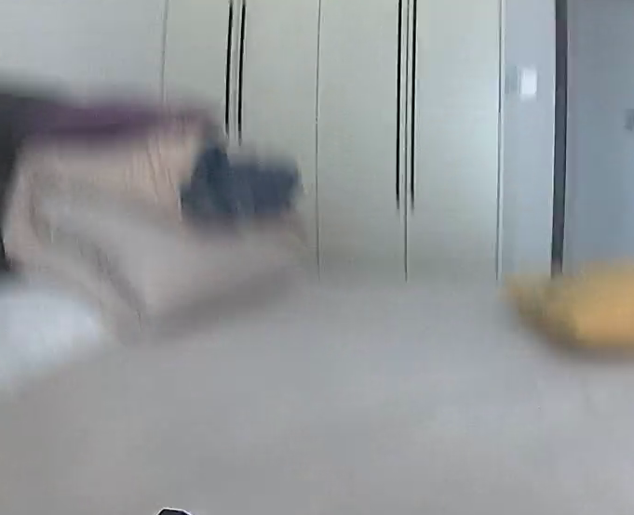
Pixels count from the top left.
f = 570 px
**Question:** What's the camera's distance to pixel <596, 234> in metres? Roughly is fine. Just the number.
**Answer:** 3.4

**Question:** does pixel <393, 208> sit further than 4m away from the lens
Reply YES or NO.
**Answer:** NO.

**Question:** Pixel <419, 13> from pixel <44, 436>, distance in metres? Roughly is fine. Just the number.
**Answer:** 2.3

